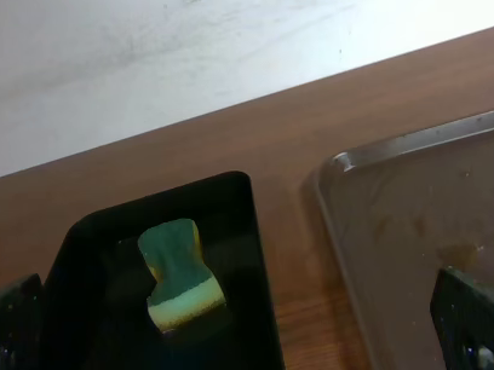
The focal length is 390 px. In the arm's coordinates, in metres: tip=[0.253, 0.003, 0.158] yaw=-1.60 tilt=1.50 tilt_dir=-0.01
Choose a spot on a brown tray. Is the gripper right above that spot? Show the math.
Brown tray: at (487, 195)
Going straight down, the gripper lands: below the picture
Error right in the picture ≈ 0.152 m
Error up in the picture ≈ 0.182 m
Picture right, in the arm's axes = (cos(yaw), sin(yaw)) = (cos(-1.60), sin(-1.60)) = (-0.029, -1.000)
Picture up, in the arm's axes = (-sin(yaw), cos(yaw)) = (1.000, -0.029)
Move = error right × picture right + error up × picture up = 0.152 × (-0.029, -1.000) + 0.182 × (1.000, -0.029) = (0.178, -0.157) m
Target = tip + move = (0.253, 0.003) + (0.178, -0.157) = (0.431, -0.154) m
Length of the move = √(0.178² + (-0.157)²) = 0.237 m
Lined up (within 0.02 m)? 0.237 ≥ 0.02, so no
